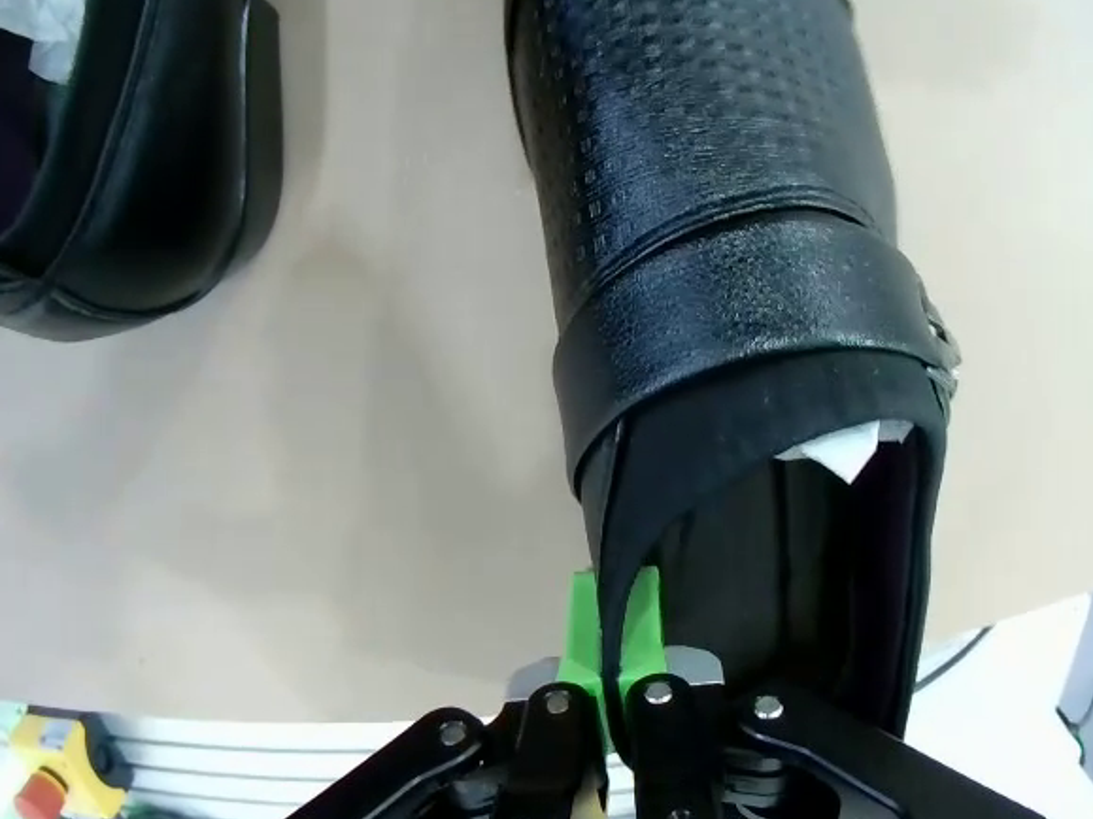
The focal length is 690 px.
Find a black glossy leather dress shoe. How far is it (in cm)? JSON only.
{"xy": [744, 310], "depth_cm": 9.8}
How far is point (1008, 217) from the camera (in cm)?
18.5
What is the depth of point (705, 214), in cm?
10.4
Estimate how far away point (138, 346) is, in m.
0.175
